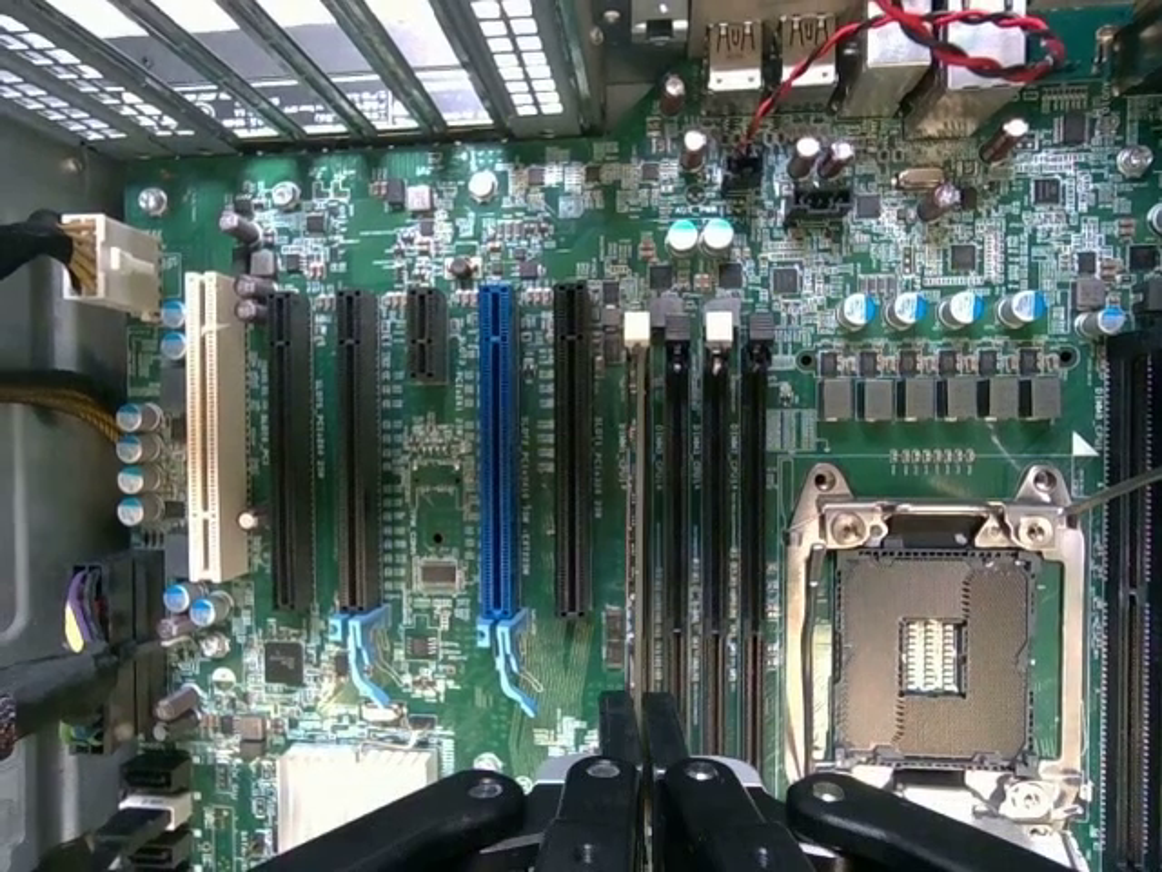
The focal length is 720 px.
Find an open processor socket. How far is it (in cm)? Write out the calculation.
Position in the image: (935, 636)
Endpoints: (787, 664), (1083, 666)
Apparent size = √((1083 - 787)² + (666 - 664)²) = 296 px
Physical size ≈ 7.7 cm
Distance from the camera = focal length · physical size / apparent size = 720 · 7.7 / 296 = 18.7 cm
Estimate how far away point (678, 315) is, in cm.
18.1
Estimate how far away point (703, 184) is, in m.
0.195
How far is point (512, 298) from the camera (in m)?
0.196
